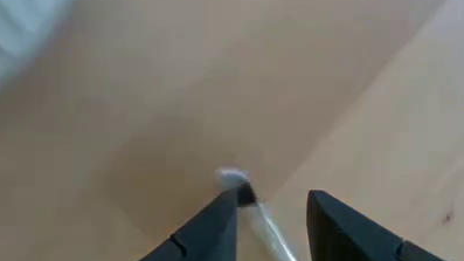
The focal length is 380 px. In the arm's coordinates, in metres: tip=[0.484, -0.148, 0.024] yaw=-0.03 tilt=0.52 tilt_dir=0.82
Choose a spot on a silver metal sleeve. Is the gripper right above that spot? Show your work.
Silver metal sleeve: at (267, 231)
Going straight down, the gripper lands at: (231, 197)
Gap right in the picture: about 0.013 m
Gap up in the picture: about -0.013 m
Picture right, in the arm's axes = (cos(yaw), sin(yaw)) = (cos(-0.03), sin(-0.03)) = (1.000, -0.030)
Picture up, in the arm's axes = (-sin(yaw), cos(yaw)) = (0.030, 1.000)
Move = gap right * picture right + gap up * picture up = 0.013 * (1.000, -0.030) + (-0.013) * (0.030, 1.000) = (0.013, -0.013) m
Goal = tip + move = (0.484, -0.148) + (0.013, -0.013) = (0.497, -0.161) m
Length of the move = sqrt(0.013^2 + (-0.013)^2) = 0.018 m
Lined up (within 0.02 m)? 0.018 < 0.02, so yes
